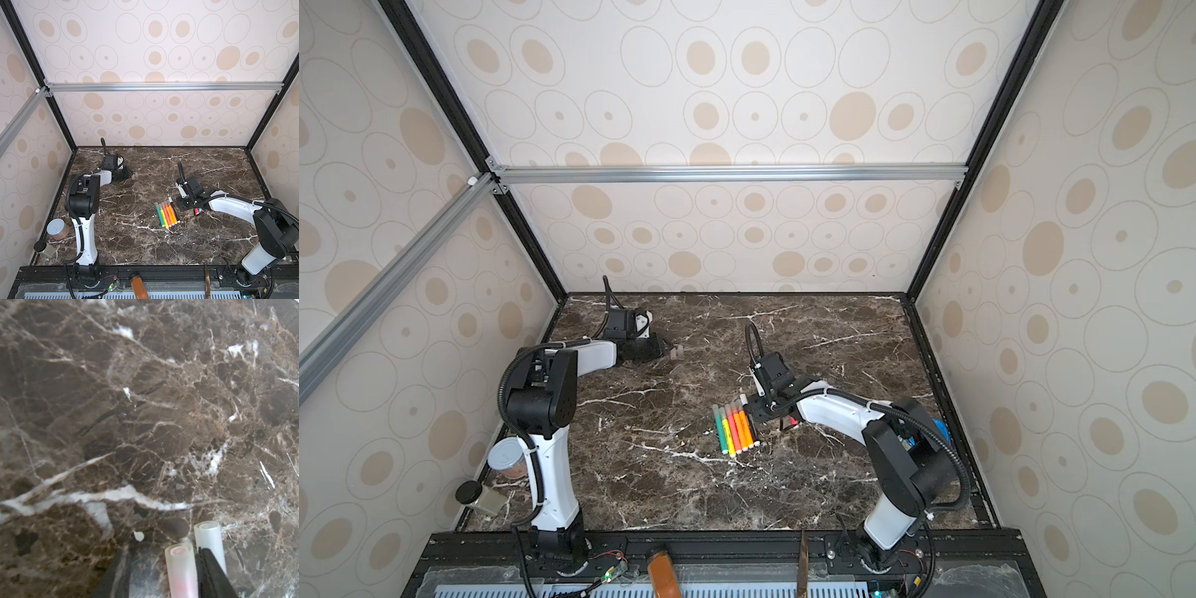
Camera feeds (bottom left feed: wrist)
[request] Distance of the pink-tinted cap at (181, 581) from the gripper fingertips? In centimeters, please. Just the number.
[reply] 2.0
